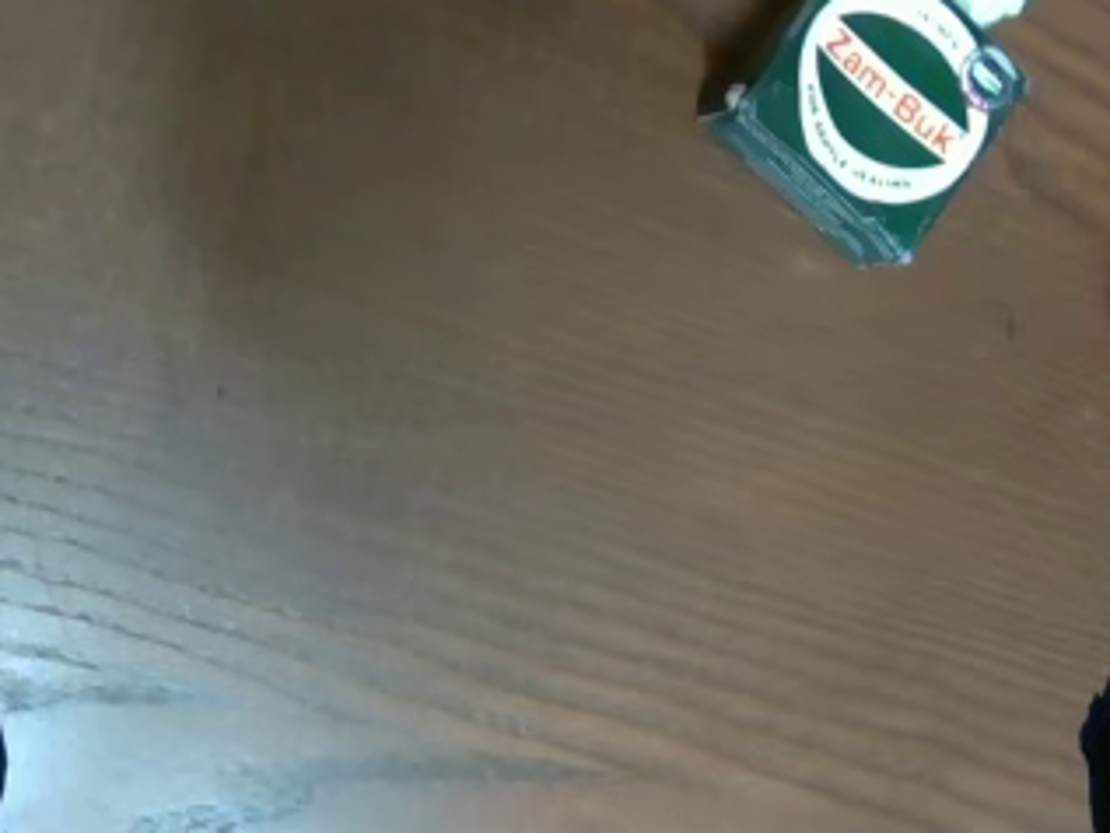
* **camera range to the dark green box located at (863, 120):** 28.5 centimeters
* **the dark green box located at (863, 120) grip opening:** 6.0 centimeters
